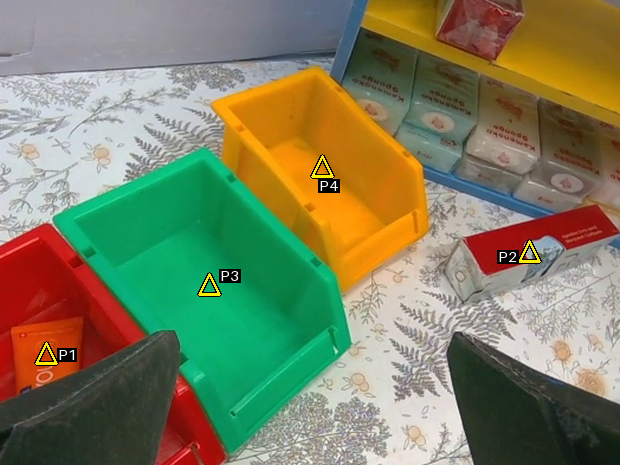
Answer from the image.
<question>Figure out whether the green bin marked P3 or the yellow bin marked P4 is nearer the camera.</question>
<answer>the green bin</answer>
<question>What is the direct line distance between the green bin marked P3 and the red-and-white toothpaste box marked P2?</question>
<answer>approx. 0.288 meters</answer>
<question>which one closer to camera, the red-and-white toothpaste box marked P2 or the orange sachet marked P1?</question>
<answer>the orange sachet</answer>
